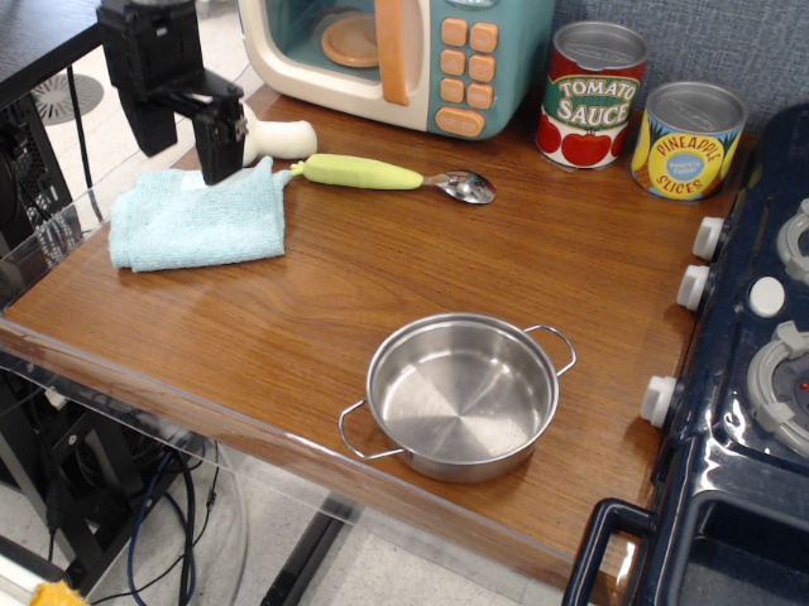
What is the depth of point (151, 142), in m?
0.496
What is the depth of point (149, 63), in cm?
41.7
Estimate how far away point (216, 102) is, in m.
0.444
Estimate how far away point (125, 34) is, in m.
0.404
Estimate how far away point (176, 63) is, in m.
0.433
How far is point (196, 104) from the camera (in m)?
0.456
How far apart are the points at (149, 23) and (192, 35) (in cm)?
3.2
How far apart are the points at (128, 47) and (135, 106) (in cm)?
7.0
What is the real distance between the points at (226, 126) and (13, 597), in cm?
27.3
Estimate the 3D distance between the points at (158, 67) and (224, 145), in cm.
6.2
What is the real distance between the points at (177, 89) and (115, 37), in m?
0.041
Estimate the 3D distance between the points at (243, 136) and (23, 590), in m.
0.284
